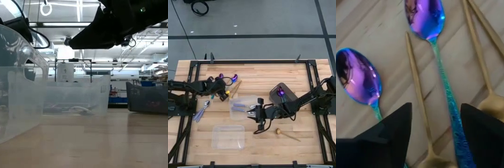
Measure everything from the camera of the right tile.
(1) How much further from the camera does the spot at pixel (491, 110) appear to be than the spot at pixel (469, 112)?
Options: 2cm | 4cm
Solution: 4cm
(2) Where along the depth axis is the gold handle at (416, 88), counting from the camera?
Options: 4cm | 8cm | 16cm
Solution: 16cm
(3) Tell me how far into the scene the spot at pixel (368, 57) sits, measured from the camera.
Options: 10cm | 18cm
Solution: 18cm
(4) Compare the spot at pixel (337, 45) with the spot at pixel (489, 21): which one is closer to the camera?
Options: the spot at pixel (489, 21) | the spot at pixel (337, 45)
Solution: the spot at pixel (489, 21)
(5) How far is the spot at pixel (428, 64) from where the picture was taken?
Options: 9cm | 16cm | 3cm | 5cm
Solution: 16cm
(6) Tell me how far into the scene the spot at pixel (484, 145) sits, measured from the camera.
Options: 1cm | 7cm | 2cm | 4cm
Solution: 7cm
(7) Calculate the distance from the spot at pixel (469, 112) to the gold handle at (416, 88).
Options: 5cm | 7cm
Solution: 7cm
